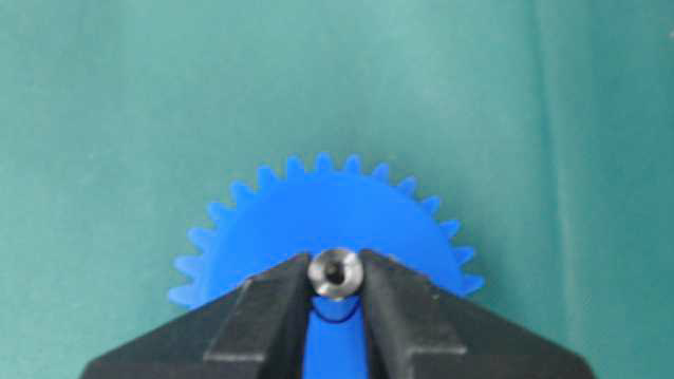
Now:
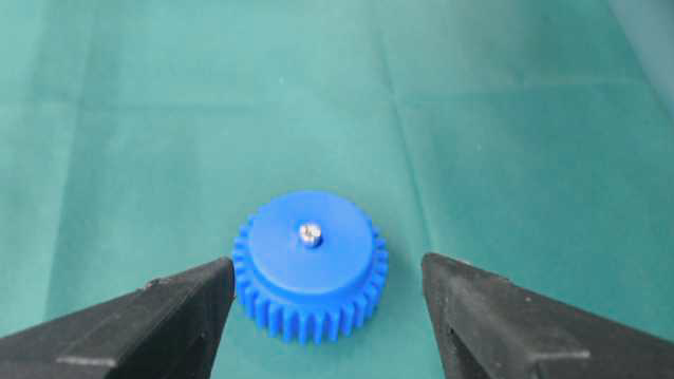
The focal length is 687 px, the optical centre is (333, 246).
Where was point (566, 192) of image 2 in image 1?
out of view
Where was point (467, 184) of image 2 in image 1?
[636, 135]
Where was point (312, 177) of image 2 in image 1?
[340, 102]
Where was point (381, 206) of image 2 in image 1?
[471, 181]
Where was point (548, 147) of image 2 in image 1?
out of view
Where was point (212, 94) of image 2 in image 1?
out of view
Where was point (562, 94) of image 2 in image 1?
out of view
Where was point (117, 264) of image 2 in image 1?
out of view
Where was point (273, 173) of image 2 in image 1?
[264, 87]
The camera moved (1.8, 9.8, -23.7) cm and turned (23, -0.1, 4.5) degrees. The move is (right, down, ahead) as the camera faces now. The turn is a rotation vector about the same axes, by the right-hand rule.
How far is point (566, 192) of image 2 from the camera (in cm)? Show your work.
In image 1: out of view, so can't triangulate
Depth by eye ≈ 48.9 cm
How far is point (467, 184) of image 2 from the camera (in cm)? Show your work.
In image 1: (636, 135)
Lens distortion: small
With the camera's turn undone = (636, 135) rotated by (-23, 0.1, -4.5) degrees = (642, 391)
Disparity in y = 391 - 184 = 207 px
Pixels from centre = 391 - 246 = 145 px
Depth = (focal length × move down - pixels from centre × move ahead) / disparity = (687 × 9.8 - 145 × (-23.7)) / 207 = (6732.6 - (-3436.5)) / 207 = 10169.1 / 207 = 49.1 cm
